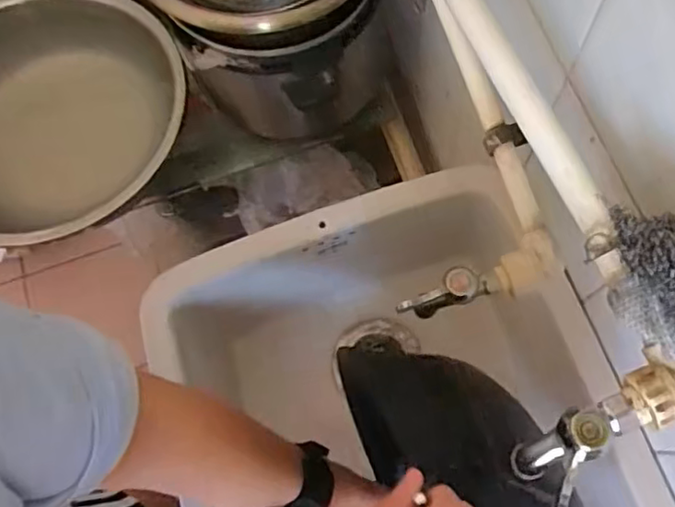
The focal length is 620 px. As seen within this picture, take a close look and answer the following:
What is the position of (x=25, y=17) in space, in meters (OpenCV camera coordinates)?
(-0.473, -0.365, 0.991)

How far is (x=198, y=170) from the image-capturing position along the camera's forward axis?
1.00m

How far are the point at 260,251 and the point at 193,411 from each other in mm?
249

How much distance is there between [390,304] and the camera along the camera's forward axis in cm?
78.9

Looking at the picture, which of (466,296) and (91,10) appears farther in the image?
(91,10)

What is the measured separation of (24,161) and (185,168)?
42.1 cm

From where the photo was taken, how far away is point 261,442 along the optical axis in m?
0.47

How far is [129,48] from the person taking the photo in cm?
97.0

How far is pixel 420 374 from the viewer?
502mm

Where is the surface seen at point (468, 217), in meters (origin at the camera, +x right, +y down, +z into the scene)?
(0.149, -0.042, 0.684)

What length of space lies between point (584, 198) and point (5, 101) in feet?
3.54

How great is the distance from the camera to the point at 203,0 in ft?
2.21

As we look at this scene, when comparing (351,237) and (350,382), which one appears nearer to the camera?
(350,382)

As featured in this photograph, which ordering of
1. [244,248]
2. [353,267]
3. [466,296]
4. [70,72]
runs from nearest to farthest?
[466,296] < [244,248] < [353,267] < [70,72]

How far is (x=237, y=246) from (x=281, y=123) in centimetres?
30.5

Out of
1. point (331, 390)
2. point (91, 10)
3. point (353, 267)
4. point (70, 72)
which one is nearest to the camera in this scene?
point (353, 267)

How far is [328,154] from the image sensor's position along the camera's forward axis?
108.0 cm

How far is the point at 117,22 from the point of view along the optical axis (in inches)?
37.08

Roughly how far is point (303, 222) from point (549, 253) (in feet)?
0.87

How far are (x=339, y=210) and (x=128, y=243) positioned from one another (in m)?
0.79

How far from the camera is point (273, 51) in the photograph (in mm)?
718

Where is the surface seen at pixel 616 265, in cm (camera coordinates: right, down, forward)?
(17.5, 0.8, 37.0)

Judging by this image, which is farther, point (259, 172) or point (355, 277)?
point (259, 172)
